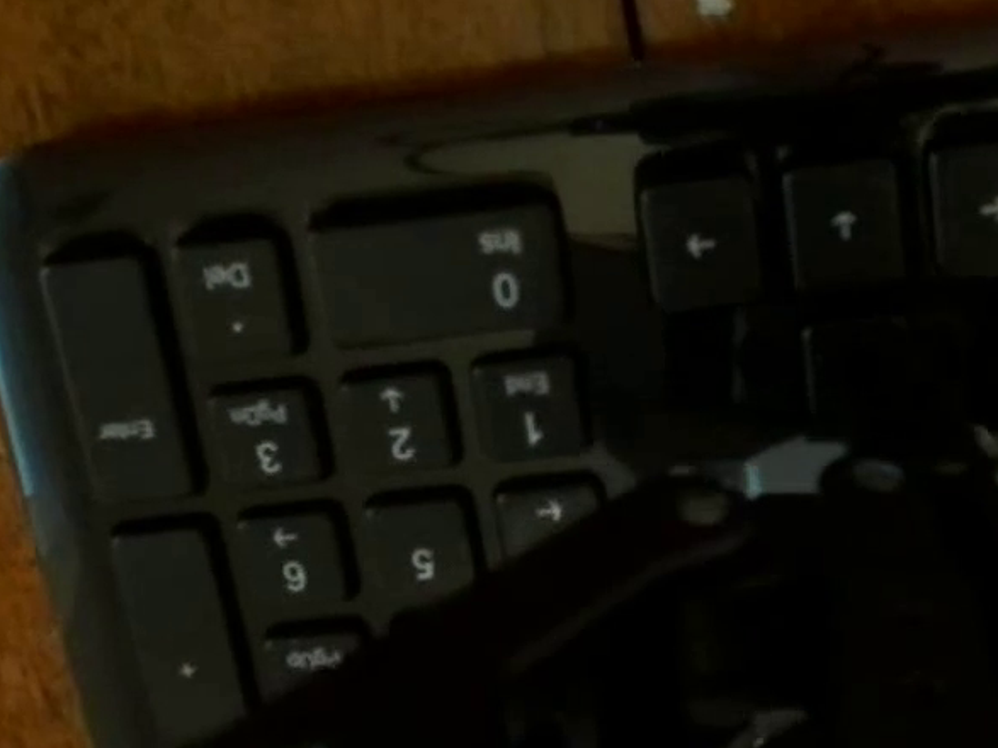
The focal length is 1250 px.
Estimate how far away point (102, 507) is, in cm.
18.3
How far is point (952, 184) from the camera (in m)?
0.16
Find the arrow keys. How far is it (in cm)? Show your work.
Position in the image: (847, 221)
Opposite edges: (837, 164), (852, 280)
Size in the image = √((852 − 837)² + (280 − 164)²) = 117 px
Physical size ≈ 1.6 cm
Depth = focal length × physical size / size in the image = 1250 × 1.6 / 117 = 17.1 cm
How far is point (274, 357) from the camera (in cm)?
17.6
